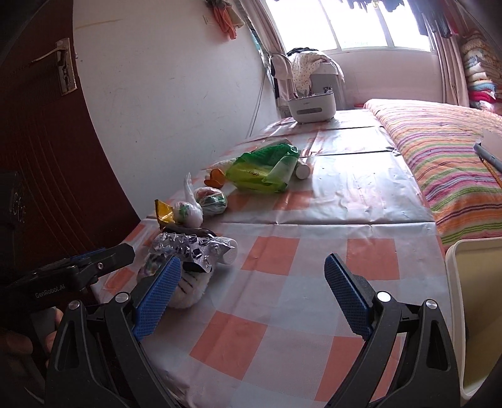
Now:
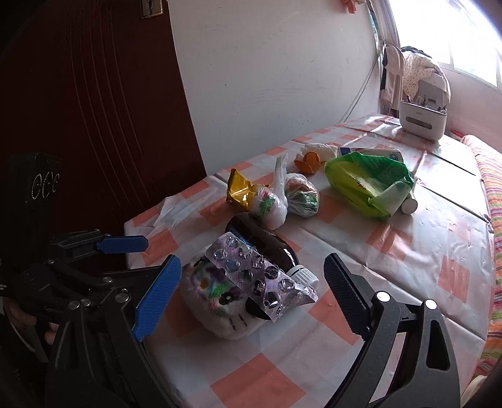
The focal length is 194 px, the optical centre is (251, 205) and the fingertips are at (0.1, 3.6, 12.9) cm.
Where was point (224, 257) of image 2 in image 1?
[161, 247]
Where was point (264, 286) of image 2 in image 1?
[189, 248]
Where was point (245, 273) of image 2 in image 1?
[176, 249]
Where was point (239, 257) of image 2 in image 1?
[170, 242]
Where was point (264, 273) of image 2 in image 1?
[188, 242]
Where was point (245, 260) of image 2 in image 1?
[175, 242]
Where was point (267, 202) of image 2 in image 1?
[183, 208]
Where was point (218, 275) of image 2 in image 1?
[161, 260]
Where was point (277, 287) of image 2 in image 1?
[198, 245]
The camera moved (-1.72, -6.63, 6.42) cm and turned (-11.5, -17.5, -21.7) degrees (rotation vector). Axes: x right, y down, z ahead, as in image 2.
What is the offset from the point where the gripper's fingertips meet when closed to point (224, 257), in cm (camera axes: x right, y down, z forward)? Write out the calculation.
Same point in image 1: (161, 247)
Lens distortion: small
With the camera's turn undone = (161, 247) rotated by (11.5, 17.5, 21.7) degrees = (224, 184)
Shift in y = 184 − 257 = -73 px
Pixels from centre = 184 − 205 = -21 px
Depth = (focal length × move down − pixels from centre × move ahead) ÷ shift = (194 × (-6.63) − (-21) × 6.42) ÷ (-73) = (-1286.22 − (-134.82)) ÷ (-73) = -1151.4 ÷ (-73) = 15.8 cm
Right of the camera = (x − centre x) × depth ÷ focal length = (224 − 251) × 15.8 ÷ 194 = -2.2 cm
Down from the camera = (y − centre y) × depth ÷ focal length = (257 − 205) × 15.8 ÷ 194 = 4.2 cm
Offset = (right, down, depth) − fingertips = (-2.2, 4.2, 15.8) − (0.1, 3.6, 12.9) = (-2.3, 0.6, 2.9) cm
Between the fingers? no
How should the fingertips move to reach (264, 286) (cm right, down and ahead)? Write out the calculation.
Same point in image 1: (189, 248)
Lens distortion: small
With the camera's turn undone = (189, 248) rotated by (11.5, 17.5, 21.7) degrees = (246, 194)
Shift in y = 194 − 286 = -92 px
Pixels from centre = 194 − 205 = -11 px
Depth = (focal length × move down − pixels from centre × move ahead) ÷ shift = (194 × (-6.63) − (-11) × 6.42) ÷ (-92) = (-1286.22 − (-70.62)) ÷ (-92) = -1215.6 ÷ (-92) = 13.2 cm
Right of the camera ≈ 0.9 cm
Down from the camera ≈ 5.9 cm
Offset = (right, down, depth) − fingertips = (0.9, 5.9, 13.2) − (0.1, 3.6, 12.9) = (0.8, 2.3, 0.3) cm
Between the fingers? no
